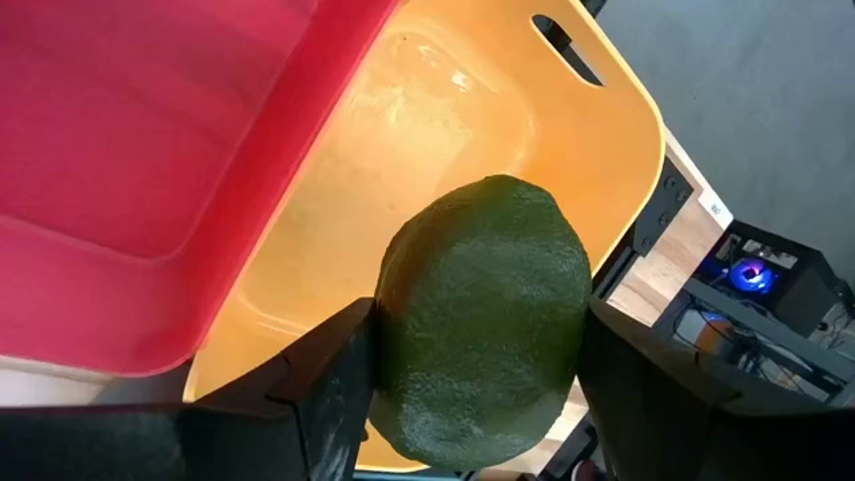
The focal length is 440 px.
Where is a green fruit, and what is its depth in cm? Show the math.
Location: (482, 294)
Opposite edges: (376, 304), (580, 341)
Size in the image = √((580 − 376)² + (341 − 304)²) = 207 px
Actual size ≈ 4.6 cm
Distance from the camera = focal length × actual size / size in the image = 440 × 4.6 / 207 = 9.8 cm
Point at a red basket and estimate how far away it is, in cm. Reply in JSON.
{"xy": [170, 94], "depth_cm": 16.9}
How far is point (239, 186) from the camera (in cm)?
17.5
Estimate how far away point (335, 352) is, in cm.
7.5
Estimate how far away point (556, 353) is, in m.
0.09
